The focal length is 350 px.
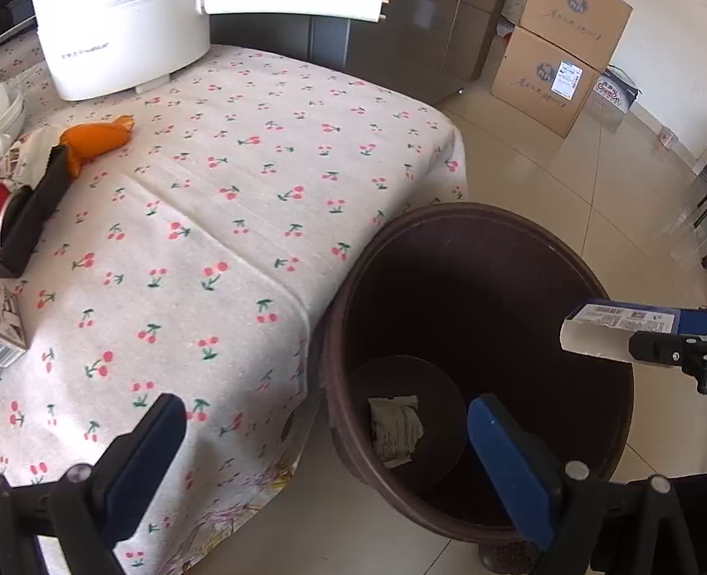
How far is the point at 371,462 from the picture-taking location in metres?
0.167

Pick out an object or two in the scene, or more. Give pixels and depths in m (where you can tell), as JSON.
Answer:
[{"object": "orange wrapper", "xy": [98, 139], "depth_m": 0.215}, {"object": "crumpled pale wrapper", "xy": [394, 428]}, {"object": "bin", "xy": [456, 222], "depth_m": 0.287}]

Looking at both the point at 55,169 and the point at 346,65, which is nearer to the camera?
the point at 55,169

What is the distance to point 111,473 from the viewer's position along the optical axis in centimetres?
5.8

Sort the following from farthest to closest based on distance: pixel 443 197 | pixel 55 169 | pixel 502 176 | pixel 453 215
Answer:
pixel 502 176
pixel 443 197
pixel 453 215
pixel 55 169

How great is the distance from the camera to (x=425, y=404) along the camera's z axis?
47.6 cm

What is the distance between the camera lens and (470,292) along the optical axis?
0.358m

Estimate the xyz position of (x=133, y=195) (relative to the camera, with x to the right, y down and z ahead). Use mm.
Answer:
(-151, -66, 205)

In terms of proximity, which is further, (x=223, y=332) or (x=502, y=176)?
(x=502, y=176)

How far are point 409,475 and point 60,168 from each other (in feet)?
1.646

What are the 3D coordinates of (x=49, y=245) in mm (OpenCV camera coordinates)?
(-206, -31, 173)

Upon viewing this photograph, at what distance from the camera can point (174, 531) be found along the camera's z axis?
13.4cm

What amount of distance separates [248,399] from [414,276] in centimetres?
20.8

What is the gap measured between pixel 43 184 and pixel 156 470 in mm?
224

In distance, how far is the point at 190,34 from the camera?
29.3cm

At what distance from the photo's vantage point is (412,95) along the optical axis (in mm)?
698

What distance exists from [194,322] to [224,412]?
0.047 metres

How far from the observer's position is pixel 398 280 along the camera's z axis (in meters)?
0.318
